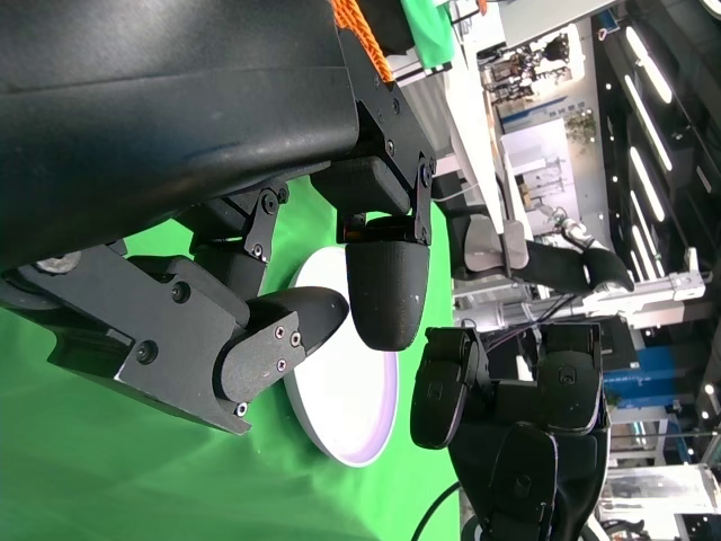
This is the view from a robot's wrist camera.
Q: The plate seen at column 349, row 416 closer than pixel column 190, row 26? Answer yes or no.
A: no
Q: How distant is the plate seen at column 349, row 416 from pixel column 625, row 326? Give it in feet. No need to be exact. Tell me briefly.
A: Best guess: 10 feet.
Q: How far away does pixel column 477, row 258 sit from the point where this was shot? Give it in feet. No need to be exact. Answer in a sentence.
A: Its depth is about 7 feet.
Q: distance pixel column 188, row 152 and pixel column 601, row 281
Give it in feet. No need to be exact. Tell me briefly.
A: Estimated: 7 feet.
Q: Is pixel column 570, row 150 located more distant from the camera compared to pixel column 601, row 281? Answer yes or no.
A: yes
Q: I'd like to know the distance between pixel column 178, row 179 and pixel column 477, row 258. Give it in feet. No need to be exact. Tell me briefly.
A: Approximately 7 feet.
